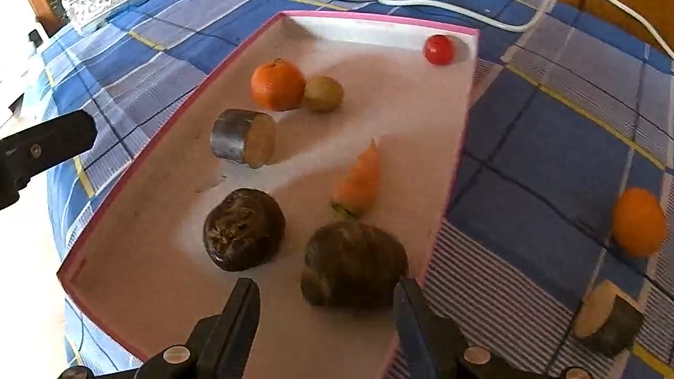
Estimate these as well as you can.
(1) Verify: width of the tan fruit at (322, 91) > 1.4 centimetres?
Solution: yes
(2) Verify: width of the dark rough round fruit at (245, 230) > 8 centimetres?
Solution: no
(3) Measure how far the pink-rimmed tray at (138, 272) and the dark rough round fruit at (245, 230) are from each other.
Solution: around 8.4 centimetres
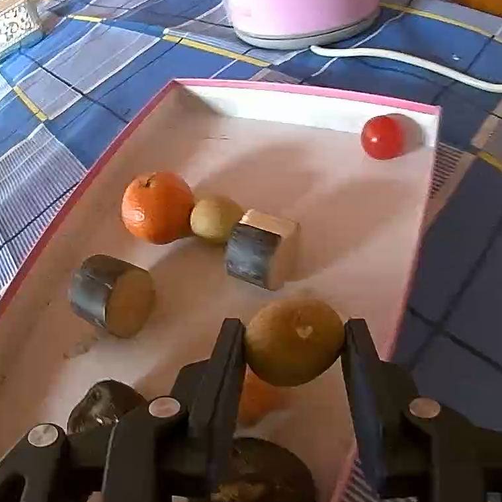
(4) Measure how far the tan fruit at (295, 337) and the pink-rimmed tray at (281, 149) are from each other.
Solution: around 16.5 centimetres
